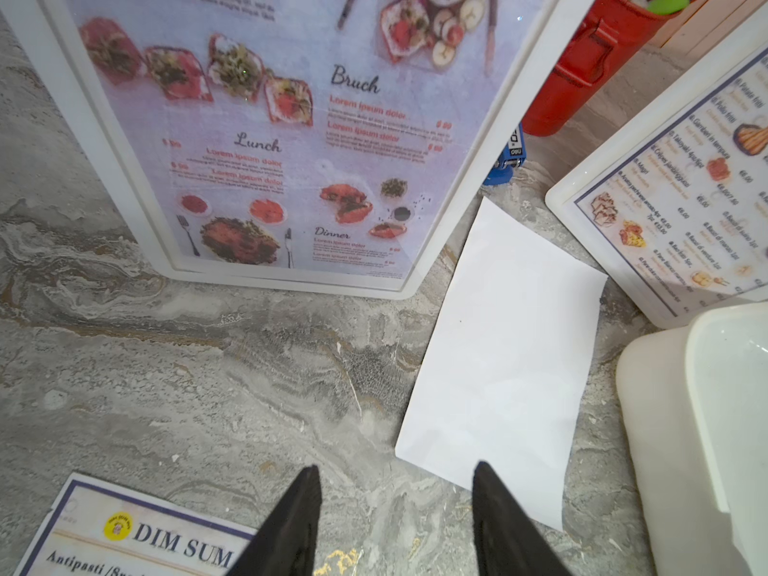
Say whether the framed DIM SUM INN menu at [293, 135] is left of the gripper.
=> Yep
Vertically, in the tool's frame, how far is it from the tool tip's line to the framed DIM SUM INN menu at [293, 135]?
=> Up: 8.3 centimeters
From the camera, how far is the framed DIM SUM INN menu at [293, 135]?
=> 12.7 centimeters
